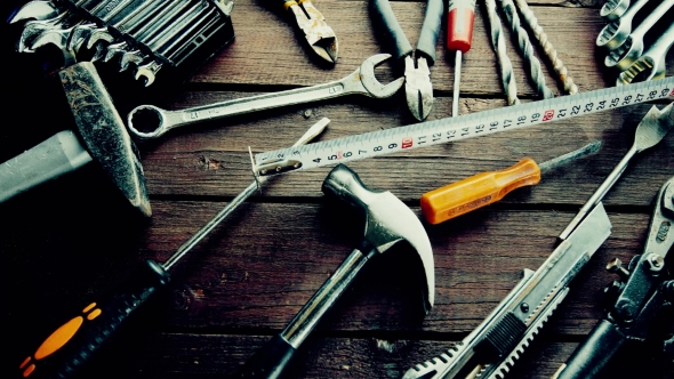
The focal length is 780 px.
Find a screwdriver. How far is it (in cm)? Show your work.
Location: (492, 186)
Edges: (422, 211), (600, 145)
Span in the image = sqrt((600 - 422)^2 + (211 - 145)^2) = 190 px
True span: about 13.0 cm
Distance = focal length * true span / span in the image = 780 * 13.0 / 190 = 53.4 cm
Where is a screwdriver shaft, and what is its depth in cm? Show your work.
Location: (456, 85)
Edges: (454, 117), (458, 50)
Span in the image = sqrt((458 - 454)^2 + (117 - 50)^2) = 67 px
True span: about 4.9 cm
Distance = focal length * true span / span in the image = 780 * 4.9 / 67 = 57.0 cm
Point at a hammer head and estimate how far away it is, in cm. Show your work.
Location: (104, 131)
Edges: (71, 66), (147, 216)
Span in the image = sqrt((147 - 71)^2 + (216 - 66)^2) = 168 px
True span: about 10.9 cm
Distance = focal length * true span / span in the image = 780 * 10.9 / 168 = 50.6 cm
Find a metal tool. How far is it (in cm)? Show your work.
Location: (263, 102)
Edges: (128, 125), (402, 79)
Span in the image = sqrt((402 - 128)^2 + (125 - 79)^2) = 278 px
True span: about 20.2 cm
Distance = focal length * true span / span in the image = 780 * 20.2 / 278 = 56.7 cm
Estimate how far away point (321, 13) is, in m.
0.601
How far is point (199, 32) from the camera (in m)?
0.556
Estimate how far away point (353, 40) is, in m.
0.596
